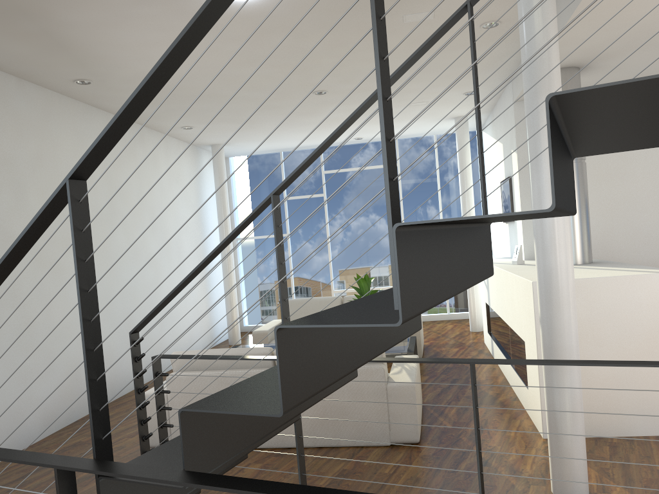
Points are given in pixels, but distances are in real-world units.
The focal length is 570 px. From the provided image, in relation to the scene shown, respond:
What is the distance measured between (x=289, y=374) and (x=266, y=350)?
2.23m

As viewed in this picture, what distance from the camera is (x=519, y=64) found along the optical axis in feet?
14.7

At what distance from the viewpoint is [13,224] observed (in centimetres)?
365

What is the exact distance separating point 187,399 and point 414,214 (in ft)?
15.8

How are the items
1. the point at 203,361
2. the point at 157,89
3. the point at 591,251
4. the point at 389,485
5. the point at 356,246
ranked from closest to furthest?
the point at 157,89 → the point at 389,485 → the point at 203,361 → the point at 591,251 → the point at 356,246

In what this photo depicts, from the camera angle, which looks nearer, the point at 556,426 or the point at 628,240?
the point at 556,426

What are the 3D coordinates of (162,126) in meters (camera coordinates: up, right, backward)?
(1.33, -1.64, -5.59)

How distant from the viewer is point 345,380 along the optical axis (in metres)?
1.90

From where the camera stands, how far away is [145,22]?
3075 millimetres

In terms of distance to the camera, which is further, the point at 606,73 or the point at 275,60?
the point at 606,73

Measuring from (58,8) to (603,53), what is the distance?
3.20m

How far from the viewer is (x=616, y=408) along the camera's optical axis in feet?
9.79

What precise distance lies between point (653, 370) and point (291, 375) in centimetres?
257

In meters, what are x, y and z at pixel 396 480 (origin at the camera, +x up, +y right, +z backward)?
(-1.03, 0.31, -2.68)

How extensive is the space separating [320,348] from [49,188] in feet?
11.5

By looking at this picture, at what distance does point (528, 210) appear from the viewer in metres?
4.88

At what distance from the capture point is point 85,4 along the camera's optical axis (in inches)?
111

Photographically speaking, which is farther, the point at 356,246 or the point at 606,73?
the point at 356,246

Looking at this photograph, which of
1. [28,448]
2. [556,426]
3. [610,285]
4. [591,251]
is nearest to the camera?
[556,426]

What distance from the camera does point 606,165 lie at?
181 inches

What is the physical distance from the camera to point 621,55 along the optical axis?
373cm

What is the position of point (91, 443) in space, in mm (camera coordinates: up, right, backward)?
(-1144, -1502, -3593)

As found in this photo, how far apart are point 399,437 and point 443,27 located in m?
2.16
